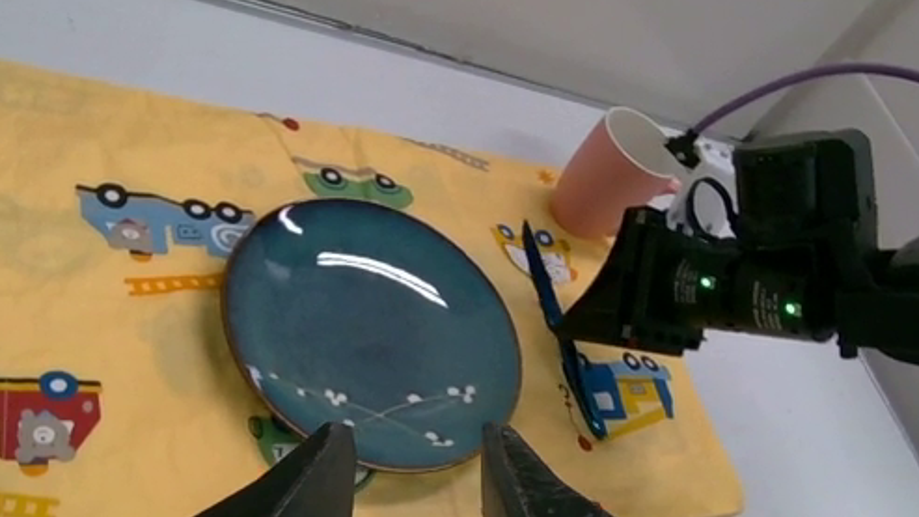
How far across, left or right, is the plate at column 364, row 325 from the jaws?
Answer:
About 4.6 cm left.
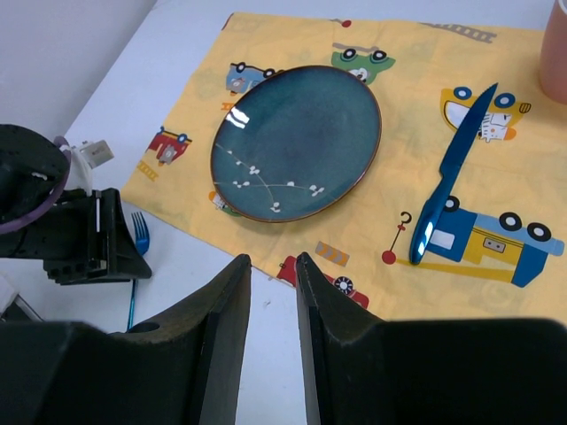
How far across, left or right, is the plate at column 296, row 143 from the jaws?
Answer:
About 2.0 cm right.
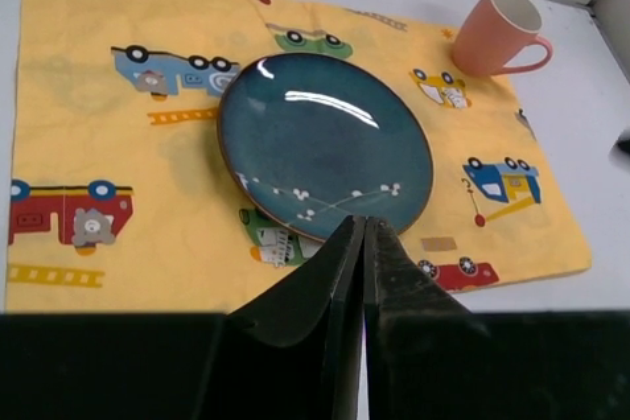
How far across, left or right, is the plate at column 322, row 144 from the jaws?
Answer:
About 5.2 cm left.
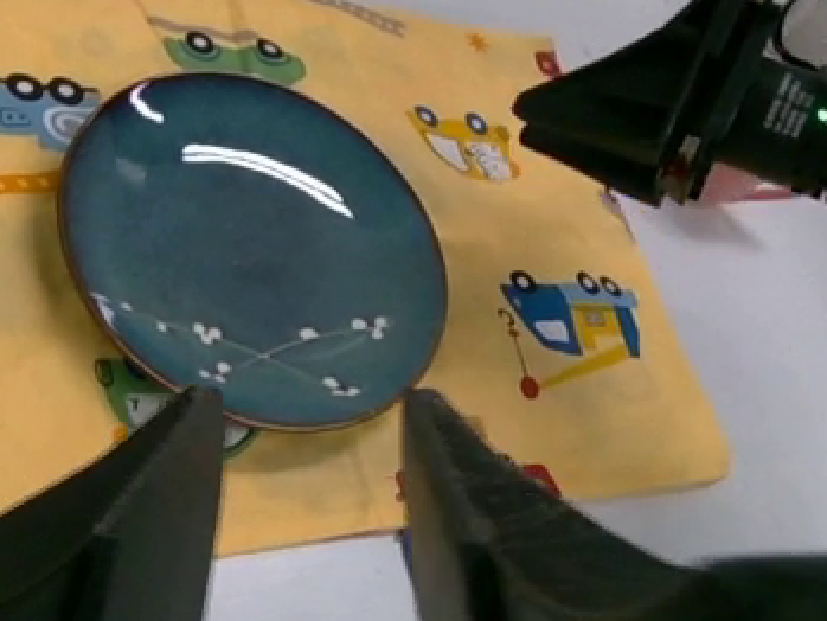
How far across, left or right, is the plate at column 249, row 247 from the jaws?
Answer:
About 4.3 cm left.
